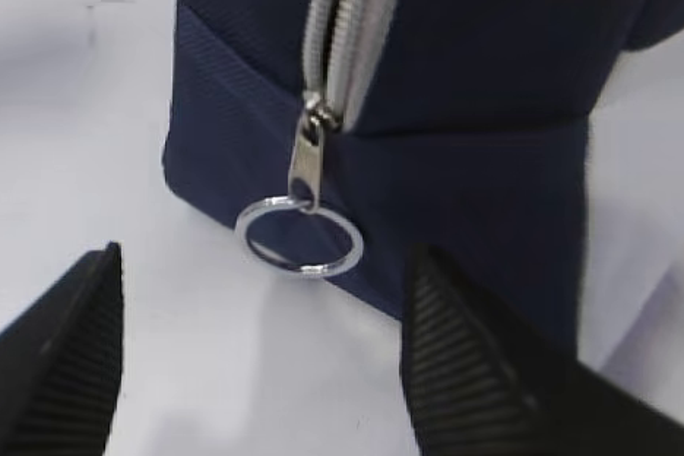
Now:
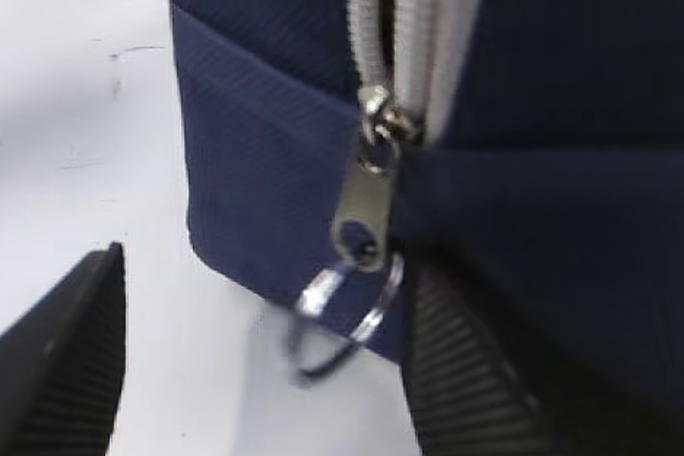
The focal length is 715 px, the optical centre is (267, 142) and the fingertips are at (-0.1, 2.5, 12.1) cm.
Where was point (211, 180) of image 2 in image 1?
[189, 134]
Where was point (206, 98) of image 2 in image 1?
[195, 76]
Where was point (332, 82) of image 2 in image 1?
[286, 81]
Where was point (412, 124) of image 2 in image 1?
[334, 120]
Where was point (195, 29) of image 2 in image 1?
[194, 24]
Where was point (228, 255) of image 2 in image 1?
[195, 188]
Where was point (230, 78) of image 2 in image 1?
[214, 64]
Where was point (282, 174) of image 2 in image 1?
[244, 139]
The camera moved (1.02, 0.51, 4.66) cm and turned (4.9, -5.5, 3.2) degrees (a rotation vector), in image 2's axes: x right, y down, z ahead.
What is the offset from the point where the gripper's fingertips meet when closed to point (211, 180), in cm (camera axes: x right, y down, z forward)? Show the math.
Match in image 1: (189, 134)
Lens distortion: small
Without the rotation = (189, 134) rotated by (-4.9, 5.5, -3.2) degrees = (259, 198)
Parallax in x = 259 - 211 = 48 px
Pixels from centre = 259 - 267 = -8 px
Depth = (focal length × move right - pixels from centre × move ahead) / parallax = (715 × 1.02 - (-8) × 4.66) / 48 = (729.3 - (-37.28)) / 48 = 766.58 / 48 = 16.0 cm
Right of the camera = (x - centre x) × depth / focal length = (211 - 267) × 16.0 / 715 = -1.3 cm
Down from the camera = (y - centre y) × depth / focal length = (180 - 142) × 16.0 / 715 = 0.9 cm
Offset = (right, down, depth) - fingertips = (-1.3, 0.9, 16.0) - (-0.1, 2.5, 12.1) = (-1.2, -1.6, 3.9) cm
Between the fingers? no
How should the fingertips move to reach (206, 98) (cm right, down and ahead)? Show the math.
Match in image 1: (195, 76)
Lens distortion: small
Without the rotation = (195, 76) rotated by (-4.9, 5.5, -3.2) degrees = (262, 140)
Parallax in x = 262 - 206 = 56 px
Pixels from centre = 262 - 267 = -5 px
Depth = (focal length × move right - pixels from centre × move ahead) / parallax = (715 × 1.02 - (-5) × 4.66) / 56 = (729.3 - (-23.3)) / 56 = 752.6 / 56 = 13.4 cm
Right of the camera = (x - centre x) × depth / focal length = (206 - 267) × 13.4 / 715 = -1.1 cm
Down from the camera = (y - centre y) × depth / focal length = (98 - 142) × 13.4 / 715 = -0.8 cm
Offset = (right, down, depth) - fingertips = (-1.1, -0.8, 13.4) - (-0.1, 2.5, 12.1) = (-1.0, -3.3, 1.3) cm
Between the fingers? no
